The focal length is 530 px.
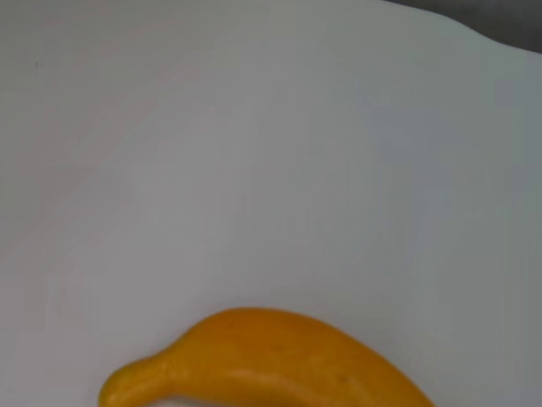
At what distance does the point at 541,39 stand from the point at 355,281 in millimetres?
325

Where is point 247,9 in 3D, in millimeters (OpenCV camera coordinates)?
(-19, -153, 424)

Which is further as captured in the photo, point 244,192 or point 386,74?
point 386,74

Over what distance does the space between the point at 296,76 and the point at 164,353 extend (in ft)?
0.75

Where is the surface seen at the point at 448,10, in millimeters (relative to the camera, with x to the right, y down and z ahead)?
(151, -164, 462)

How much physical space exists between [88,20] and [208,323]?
263 mm

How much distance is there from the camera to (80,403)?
201 mm

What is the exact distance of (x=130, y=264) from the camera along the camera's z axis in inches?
9.73

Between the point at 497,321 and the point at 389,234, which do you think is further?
the point at 389,234

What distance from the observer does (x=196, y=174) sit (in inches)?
11.60

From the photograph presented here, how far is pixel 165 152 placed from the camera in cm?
30.3

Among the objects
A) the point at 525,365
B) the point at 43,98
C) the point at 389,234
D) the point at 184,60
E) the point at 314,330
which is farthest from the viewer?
the point at 184,60

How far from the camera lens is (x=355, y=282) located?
0.854ft

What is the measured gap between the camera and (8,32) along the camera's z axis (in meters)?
0.36

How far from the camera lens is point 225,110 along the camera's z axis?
33.7 cm

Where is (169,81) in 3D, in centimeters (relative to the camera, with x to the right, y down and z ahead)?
(-6.6, -8.0, 34.9)

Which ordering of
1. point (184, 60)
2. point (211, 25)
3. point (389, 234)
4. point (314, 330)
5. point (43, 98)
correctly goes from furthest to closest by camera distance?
point (211, 25) > point (184, 60) > point (43, 98) > point (389, 234) > point (314, 330)

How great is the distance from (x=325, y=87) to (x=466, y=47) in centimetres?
13.6

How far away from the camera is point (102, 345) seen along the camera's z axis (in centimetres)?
21.8

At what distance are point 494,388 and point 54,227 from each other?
0.21 meters

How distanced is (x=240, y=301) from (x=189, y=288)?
2.4 cm

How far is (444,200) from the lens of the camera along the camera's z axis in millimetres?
311

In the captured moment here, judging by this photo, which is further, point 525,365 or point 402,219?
point 402,219
